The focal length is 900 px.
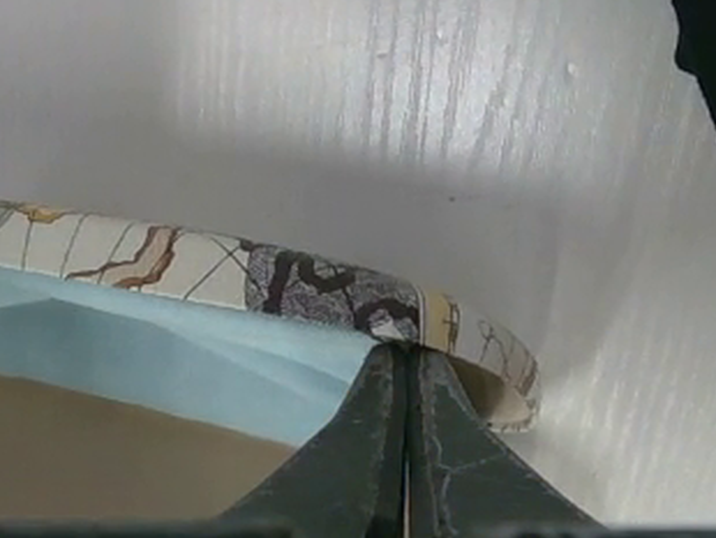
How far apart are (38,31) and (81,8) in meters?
0.01

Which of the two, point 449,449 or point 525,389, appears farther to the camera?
point 525,389

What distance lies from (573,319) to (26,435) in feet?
0.42

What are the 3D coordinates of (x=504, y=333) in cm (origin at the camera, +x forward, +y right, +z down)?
(15.6, 2.6, 1.1)

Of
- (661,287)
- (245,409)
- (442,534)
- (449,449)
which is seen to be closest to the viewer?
(442,534)

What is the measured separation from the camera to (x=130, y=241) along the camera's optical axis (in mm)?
163

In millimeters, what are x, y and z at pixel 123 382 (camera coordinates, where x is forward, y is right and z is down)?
(209, -53, 26)

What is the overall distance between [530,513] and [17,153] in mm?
183

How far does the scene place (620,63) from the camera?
0.16 meters

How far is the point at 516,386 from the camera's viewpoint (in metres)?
0.16

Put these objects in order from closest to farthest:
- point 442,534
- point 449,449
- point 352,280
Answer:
point 442,534, point 449,449, point 352,280

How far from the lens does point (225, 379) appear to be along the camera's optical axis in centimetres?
19.7

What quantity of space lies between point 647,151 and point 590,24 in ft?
0.09

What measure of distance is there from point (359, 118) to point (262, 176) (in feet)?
0.09

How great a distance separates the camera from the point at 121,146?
0.699 feet

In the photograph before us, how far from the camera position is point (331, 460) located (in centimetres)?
9.5

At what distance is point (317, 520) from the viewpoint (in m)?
0.08

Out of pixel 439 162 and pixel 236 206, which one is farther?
pixel 236 206

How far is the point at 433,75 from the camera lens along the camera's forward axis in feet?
0.58

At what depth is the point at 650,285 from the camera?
0.566 ft

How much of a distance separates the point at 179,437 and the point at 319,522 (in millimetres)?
137

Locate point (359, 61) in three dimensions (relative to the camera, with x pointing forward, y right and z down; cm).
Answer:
(18.4, 0.0, -4.2)

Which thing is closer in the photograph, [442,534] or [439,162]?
[442,534]
